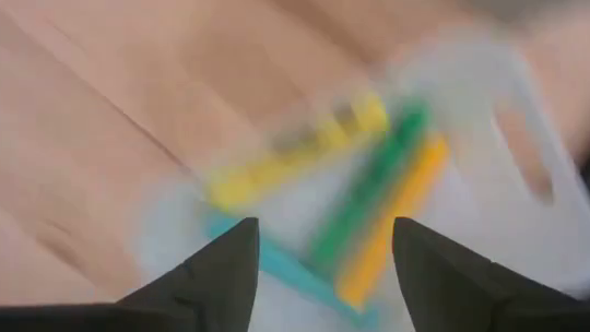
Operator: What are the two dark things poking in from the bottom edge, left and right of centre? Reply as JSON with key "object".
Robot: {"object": "gripper fingers"}
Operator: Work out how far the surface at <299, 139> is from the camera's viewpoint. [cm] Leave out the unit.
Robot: 24
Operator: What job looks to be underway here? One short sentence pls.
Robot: It looks like picking up or placing coloured sticks at a whitish container.
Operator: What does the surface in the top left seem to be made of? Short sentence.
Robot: It seems to be made of wood.
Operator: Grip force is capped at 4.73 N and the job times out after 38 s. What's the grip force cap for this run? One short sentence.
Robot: The grip force cap is 4.73 N.
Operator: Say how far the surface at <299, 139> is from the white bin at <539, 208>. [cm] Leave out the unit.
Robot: 18
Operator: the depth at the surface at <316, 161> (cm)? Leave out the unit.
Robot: 24
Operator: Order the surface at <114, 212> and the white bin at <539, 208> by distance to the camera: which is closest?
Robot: surface at <114, 212>
